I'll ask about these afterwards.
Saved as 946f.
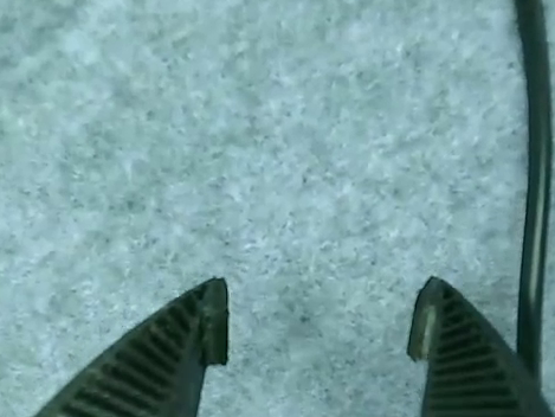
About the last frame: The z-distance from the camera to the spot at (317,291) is 142mm.
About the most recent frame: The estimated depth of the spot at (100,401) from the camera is 88mm.
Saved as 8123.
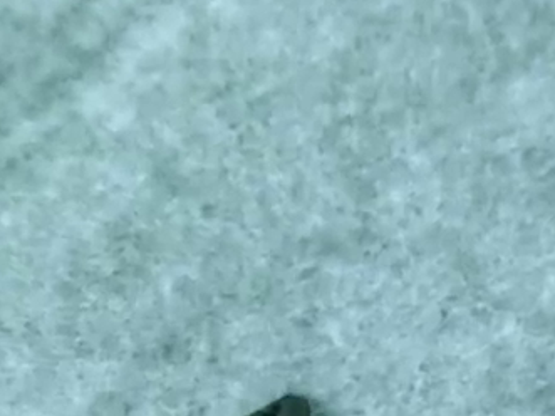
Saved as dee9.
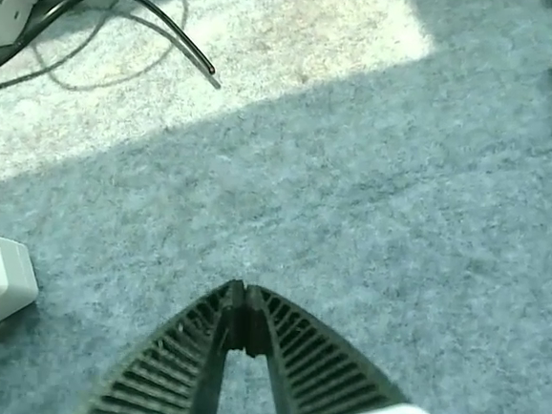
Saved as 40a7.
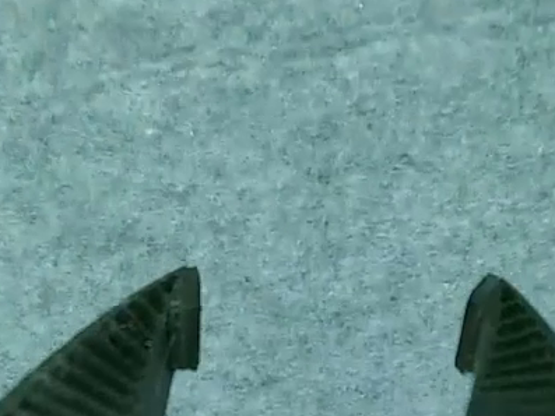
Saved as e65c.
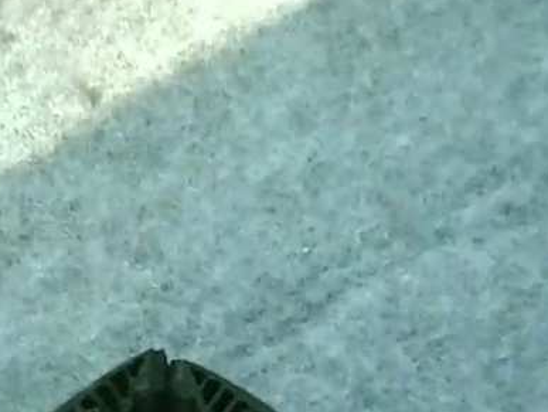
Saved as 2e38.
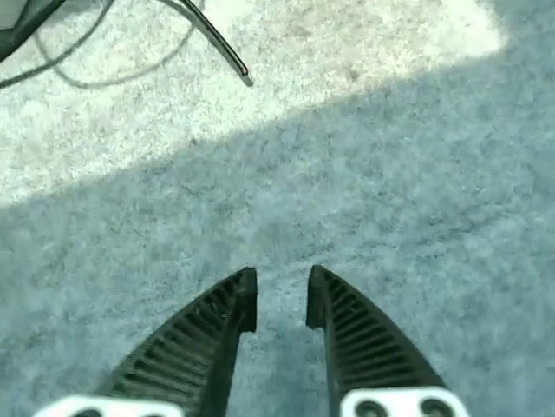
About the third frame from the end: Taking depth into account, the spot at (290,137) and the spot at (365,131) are 26mm apart.
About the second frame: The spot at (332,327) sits 116mm from the camera.
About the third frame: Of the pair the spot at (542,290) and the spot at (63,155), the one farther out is the spot at (63,155).
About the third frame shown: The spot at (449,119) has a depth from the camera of 199mm.
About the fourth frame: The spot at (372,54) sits 209mm from the camera.
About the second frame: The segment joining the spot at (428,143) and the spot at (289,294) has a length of 31mm.
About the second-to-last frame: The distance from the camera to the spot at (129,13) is 182mm.
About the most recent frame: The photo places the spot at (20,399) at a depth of 163mm.
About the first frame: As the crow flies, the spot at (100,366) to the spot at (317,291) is 63mm.
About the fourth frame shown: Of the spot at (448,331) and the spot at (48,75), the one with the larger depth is the spot at (448,331).
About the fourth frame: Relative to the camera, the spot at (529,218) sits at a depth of 228mm.
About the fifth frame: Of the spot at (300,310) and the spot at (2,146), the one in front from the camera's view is the spot at (300,310).
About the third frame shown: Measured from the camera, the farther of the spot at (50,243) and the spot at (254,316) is the spot at (50,243).
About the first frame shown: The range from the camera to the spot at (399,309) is 144mm.
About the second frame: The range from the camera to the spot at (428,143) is 111mm.
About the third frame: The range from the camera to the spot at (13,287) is 183mm.
